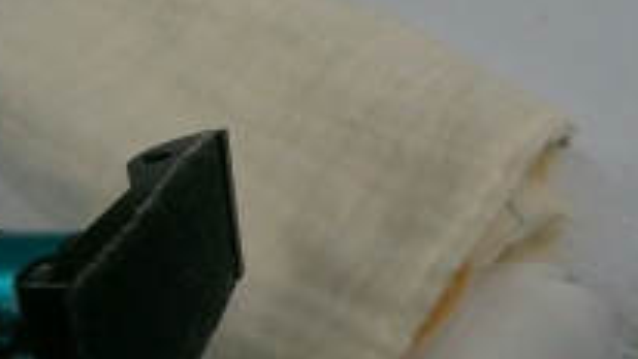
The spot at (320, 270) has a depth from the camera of 13.1 cm.
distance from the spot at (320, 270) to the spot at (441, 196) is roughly 2.7 cm
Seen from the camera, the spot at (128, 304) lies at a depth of 7.5 cm.
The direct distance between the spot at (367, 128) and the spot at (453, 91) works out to 2.0 cm.
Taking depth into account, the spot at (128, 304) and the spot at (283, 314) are 5.7 cm apart.
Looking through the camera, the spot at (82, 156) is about 15.5 cm away.
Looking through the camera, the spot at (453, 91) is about 13.8 cm away.
